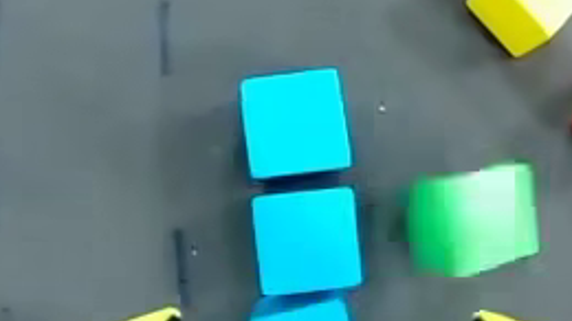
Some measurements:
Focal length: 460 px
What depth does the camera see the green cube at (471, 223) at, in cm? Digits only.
13.2
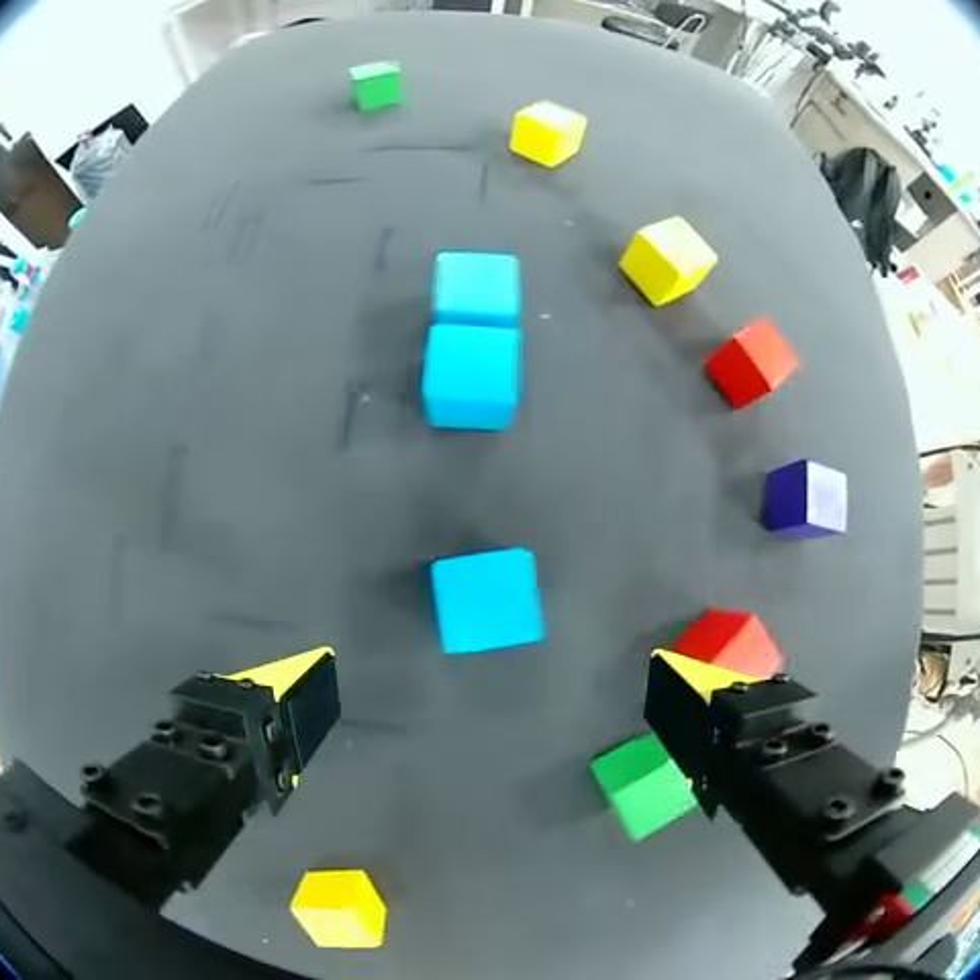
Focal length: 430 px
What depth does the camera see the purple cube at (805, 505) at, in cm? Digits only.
14.9
